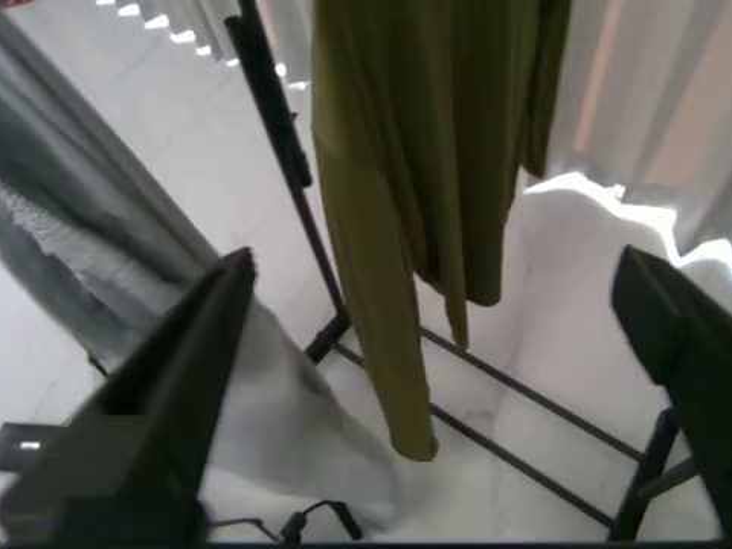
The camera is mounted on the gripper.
- what depth is the surface at 497,325 at
[centimeters]
- 115 cm.
- am i right that the surface at 134,44 is further from camera than the surface at 188,166
Return a boolean.
- True
- What depth would a depth sensor at the camera report for the surface at 168,171, in centimeters?
- 166 cm.
- Determine whether the surface at 650,421 or the surface at 514,232 is closer to the camera.
- The surface at 650,421.
